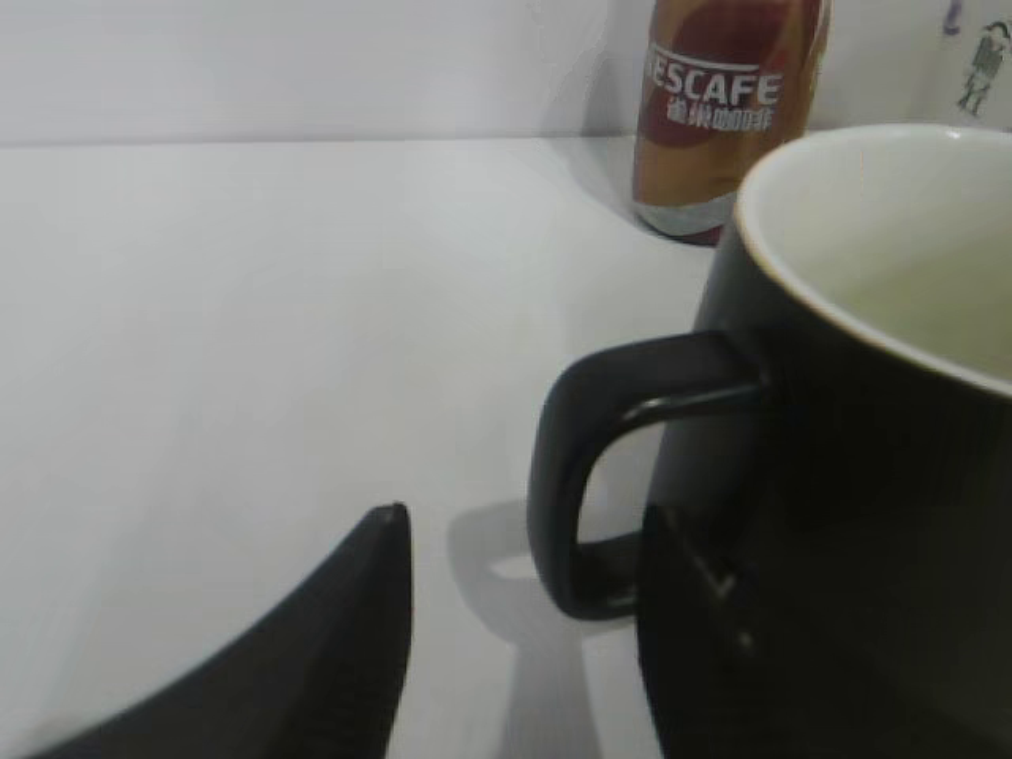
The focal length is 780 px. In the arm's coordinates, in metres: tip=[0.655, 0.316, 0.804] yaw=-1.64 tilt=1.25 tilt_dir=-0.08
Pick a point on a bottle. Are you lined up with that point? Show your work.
Bottle: at (732, 64)
Going straight down, the gripper lands at: (513, 686)
Offset right in the picture ≈ 0.064 m
Offset up in the picture ≈ 0.164 m
Picture right, in the arm's axes = (cos(yaw), sin(yaw)) = (cos(-1.64), sin(-1.64)) = (-0.069, -0.998)
Picture up, in the arm's axes = (-sin(yaw), cos(yaw)) = (0.998, -0.069)
Move = offset right × picture right + offset up × picture up = 0.064 × (-0.069, -0.998) + 0.164 × (0.998, -0.069) = (0.159, -0.075) m
Target = tip + move = (0.655, 0.316) + (0.159, -0.075) = (0.814, 0.241) m
Length of the move = √(0.159² + (-0.075)²) = 0.176 m
Lined up (within 0.02 m)? 0.176 ≥ 0.02, so no
